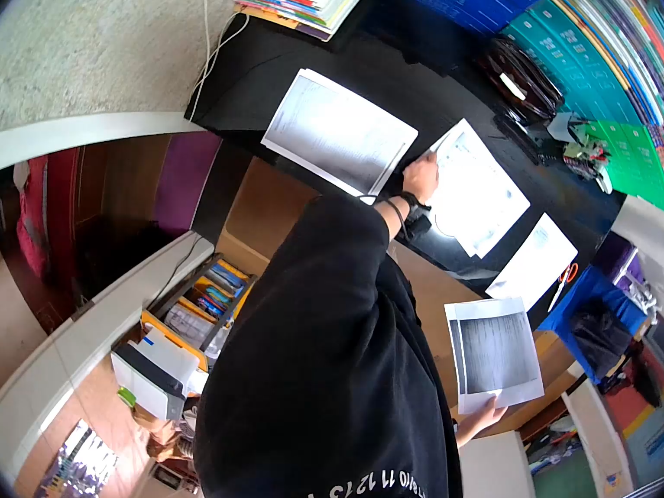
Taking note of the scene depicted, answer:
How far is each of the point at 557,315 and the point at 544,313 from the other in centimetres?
50.4

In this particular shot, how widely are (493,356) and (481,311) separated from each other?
0.130 metres

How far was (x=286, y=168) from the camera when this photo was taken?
62.2 cm

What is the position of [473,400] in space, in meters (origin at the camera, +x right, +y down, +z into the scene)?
(0.323, 0.350, 0.475)

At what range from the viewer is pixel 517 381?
457 millimetres

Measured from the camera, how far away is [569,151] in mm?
436

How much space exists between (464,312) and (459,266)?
12.7cm

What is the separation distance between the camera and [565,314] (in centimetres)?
90.7

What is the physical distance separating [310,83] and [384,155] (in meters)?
0.246

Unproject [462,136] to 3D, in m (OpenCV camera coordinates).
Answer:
(0.307, -0.265, 0.532)

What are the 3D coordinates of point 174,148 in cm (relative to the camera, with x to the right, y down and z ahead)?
(-100.7, -63.1, 138.8)

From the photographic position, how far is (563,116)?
395 mm

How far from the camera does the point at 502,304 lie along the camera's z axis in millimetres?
606

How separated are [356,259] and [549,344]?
77.97 inches

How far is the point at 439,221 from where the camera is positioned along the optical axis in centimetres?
63.4

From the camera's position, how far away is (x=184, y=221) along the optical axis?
5.115ft

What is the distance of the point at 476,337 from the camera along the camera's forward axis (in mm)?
570
